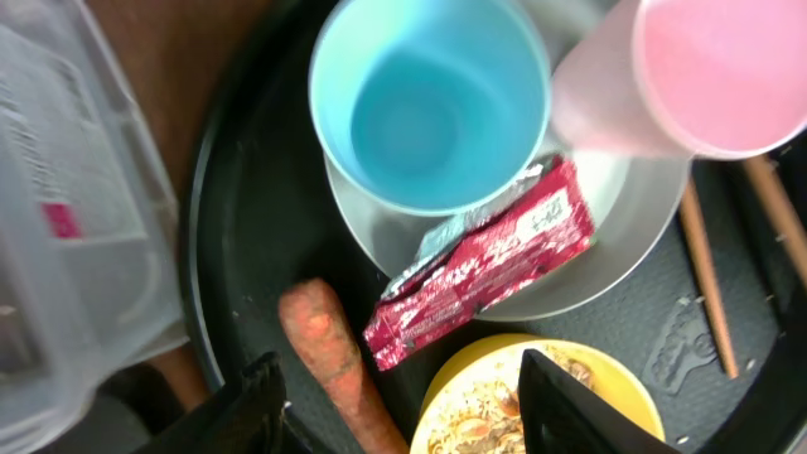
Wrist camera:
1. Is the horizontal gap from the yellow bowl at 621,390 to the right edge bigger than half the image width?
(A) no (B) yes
A
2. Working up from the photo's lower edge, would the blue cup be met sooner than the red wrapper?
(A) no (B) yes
A
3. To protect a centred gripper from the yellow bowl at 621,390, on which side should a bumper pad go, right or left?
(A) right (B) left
A
